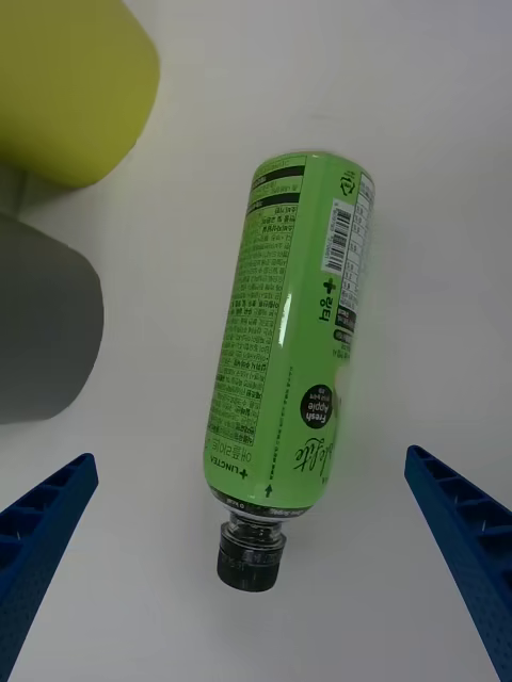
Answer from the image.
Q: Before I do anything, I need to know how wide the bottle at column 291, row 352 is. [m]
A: Looks like 0.059 m.
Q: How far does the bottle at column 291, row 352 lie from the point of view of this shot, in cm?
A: Estimated at 18.1 cm.
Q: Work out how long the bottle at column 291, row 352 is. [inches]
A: About 8.0 in, I think.
